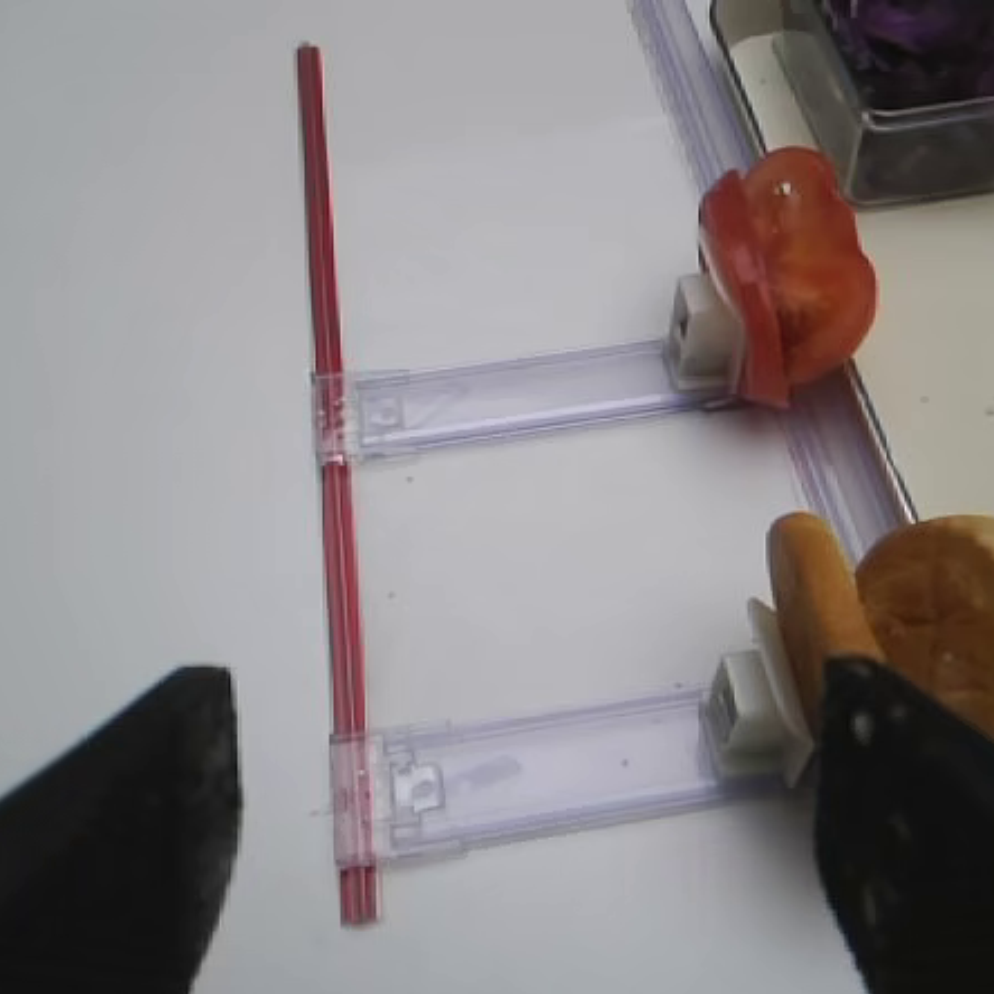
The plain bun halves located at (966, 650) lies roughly 7.7 in from the fingertips.
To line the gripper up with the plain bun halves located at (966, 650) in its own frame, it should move 4.5 in right and 2.8 in down.
